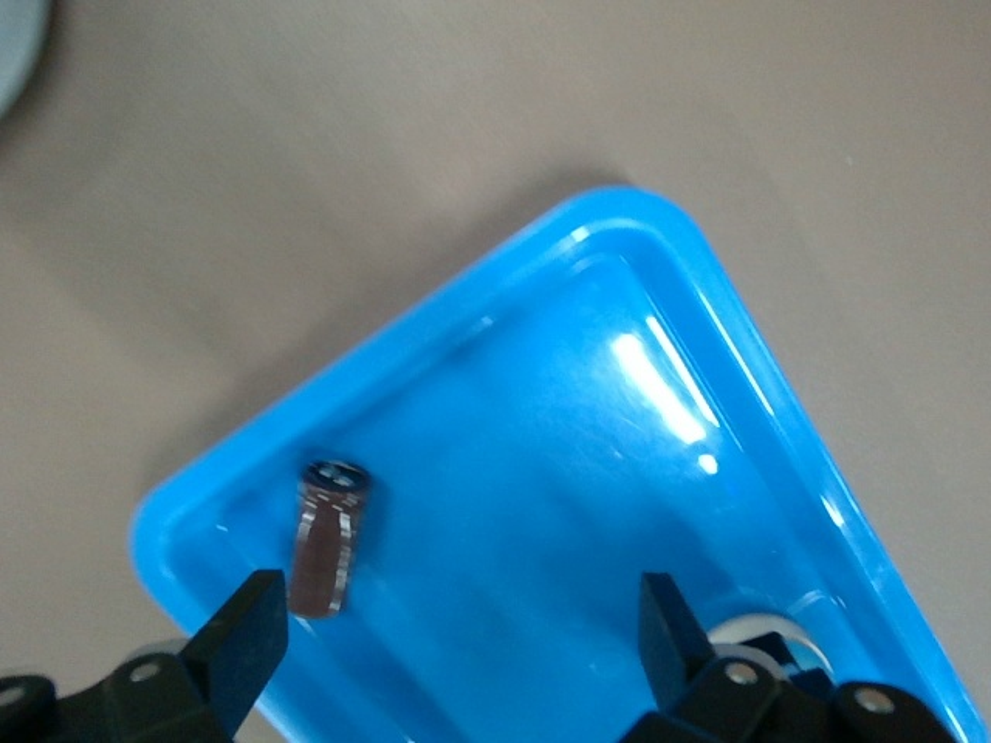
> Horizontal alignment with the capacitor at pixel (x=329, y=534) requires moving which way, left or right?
Left
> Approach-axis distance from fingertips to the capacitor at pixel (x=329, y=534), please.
79 millimetres
